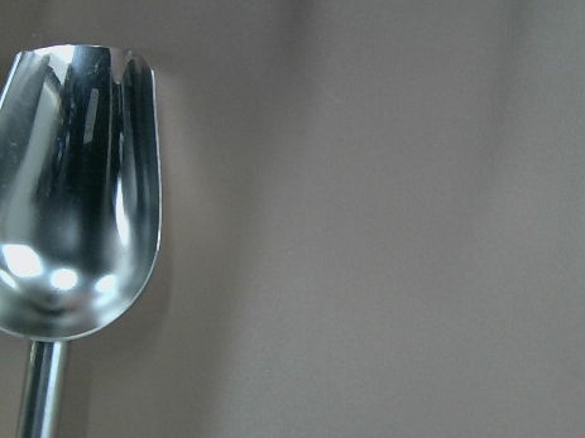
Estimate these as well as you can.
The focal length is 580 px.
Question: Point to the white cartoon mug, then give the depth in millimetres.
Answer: Not visible.

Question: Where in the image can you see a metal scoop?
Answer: (58, 208)

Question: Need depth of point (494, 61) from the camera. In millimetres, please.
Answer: 289

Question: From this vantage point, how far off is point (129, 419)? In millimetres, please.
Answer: 320

